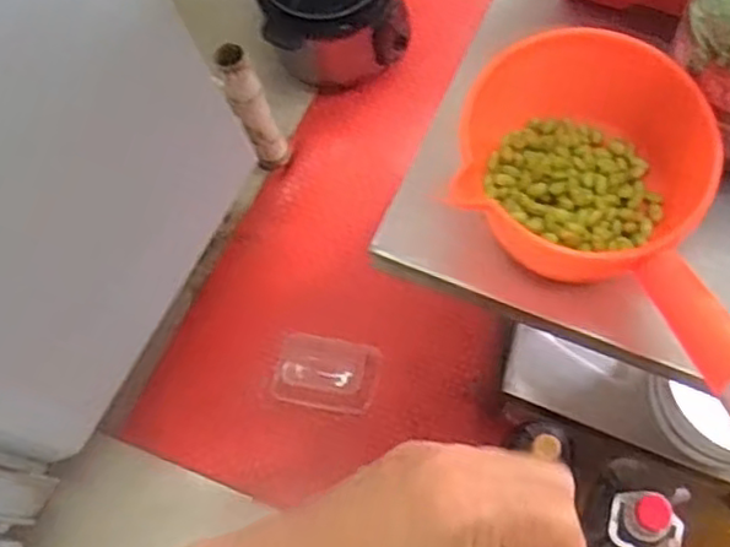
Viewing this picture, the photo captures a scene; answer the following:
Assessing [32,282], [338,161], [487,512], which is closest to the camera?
[487,512]

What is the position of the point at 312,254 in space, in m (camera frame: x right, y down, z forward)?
(-0.090, -0.036, 1.482)

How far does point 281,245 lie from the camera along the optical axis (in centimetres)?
148.8

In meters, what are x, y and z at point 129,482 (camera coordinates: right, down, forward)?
(-0.316, 0.286, 1.192)

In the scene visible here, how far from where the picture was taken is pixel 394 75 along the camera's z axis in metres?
1.494

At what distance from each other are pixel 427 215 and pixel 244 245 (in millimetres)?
927

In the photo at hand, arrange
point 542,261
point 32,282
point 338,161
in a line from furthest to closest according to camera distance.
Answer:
1. point 338,161
2. point 32,282
3. point 542,261

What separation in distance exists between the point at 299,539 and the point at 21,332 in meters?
0.782

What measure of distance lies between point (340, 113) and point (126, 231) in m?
0.577

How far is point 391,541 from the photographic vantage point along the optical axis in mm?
255

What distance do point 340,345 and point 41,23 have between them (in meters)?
0.689

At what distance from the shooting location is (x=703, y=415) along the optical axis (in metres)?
1.014

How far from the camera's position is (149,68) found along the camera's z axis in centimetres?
97.4

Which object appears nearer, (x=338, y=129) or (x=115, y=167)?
(x=115, y=167)

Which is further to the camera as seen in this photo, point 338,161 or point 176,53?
point 338,161

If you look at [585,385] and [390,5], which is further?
[390,5]

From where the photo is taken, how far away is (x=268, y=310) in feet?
4.758

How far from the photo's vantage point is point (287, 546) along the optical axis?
0.263 m

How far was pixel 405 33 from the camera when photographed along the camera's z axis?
1445mm

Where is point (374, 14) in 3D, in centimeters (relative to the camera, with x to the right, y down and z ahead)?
(1.9, -47.2, 143.9)

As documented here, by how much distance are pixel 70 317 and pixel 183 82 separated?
313 millimetres

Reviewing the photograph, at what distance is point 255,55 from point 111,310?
1.923ft

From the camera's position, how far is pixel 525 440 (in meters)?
1.058
